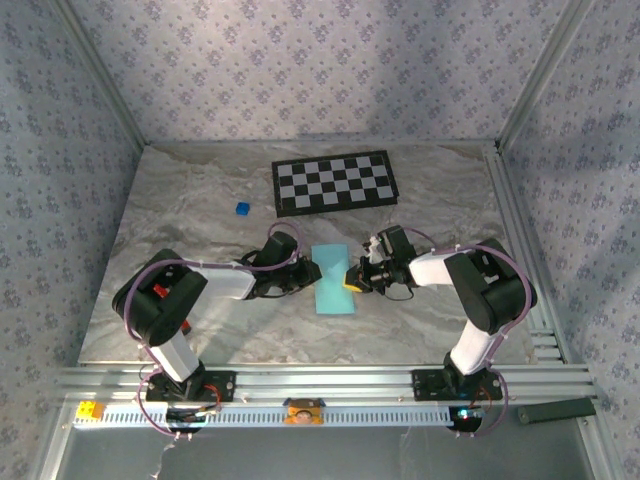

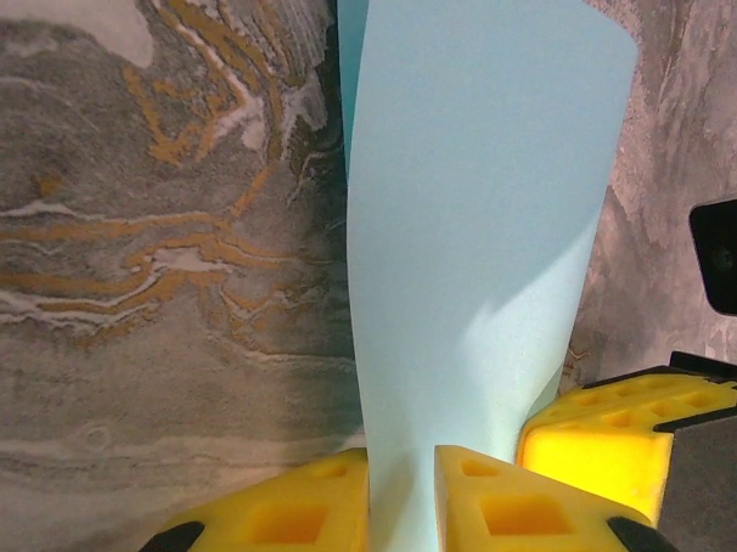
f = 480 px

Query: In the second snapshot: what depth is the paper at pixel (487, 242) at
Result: Somewhere near 11.8 cm.
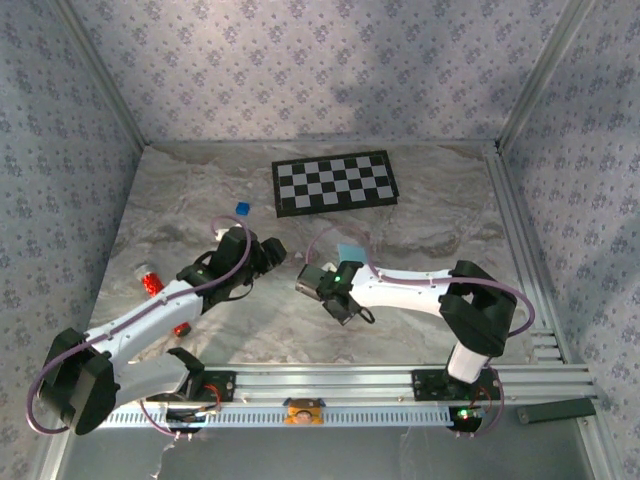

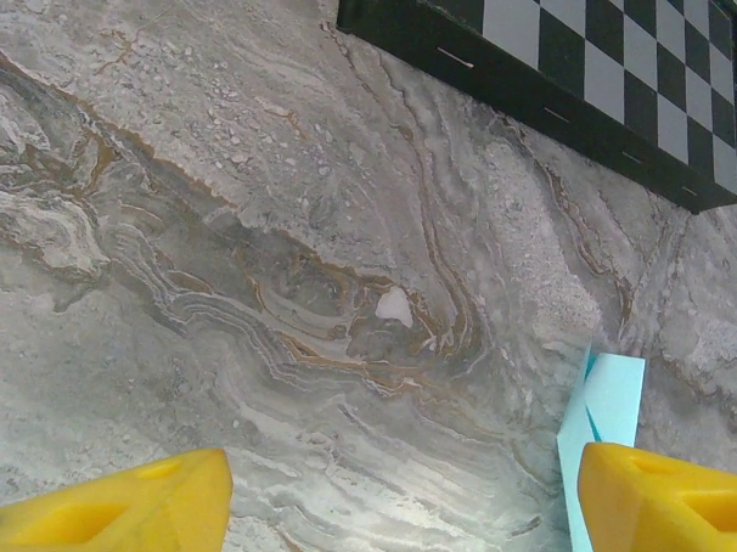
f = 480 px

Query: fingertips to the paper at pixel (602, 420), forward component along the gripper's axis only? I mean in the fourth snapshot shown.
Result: 15.1 cm forward.
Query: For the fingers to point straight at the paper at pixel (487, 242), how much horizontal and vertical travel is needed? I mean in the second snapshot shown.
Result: Just 2.1 cm right and 3.2 cm up.
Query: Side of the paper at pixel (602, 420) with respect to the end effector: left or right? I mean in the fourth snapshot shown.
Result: Pretty sure it's right.
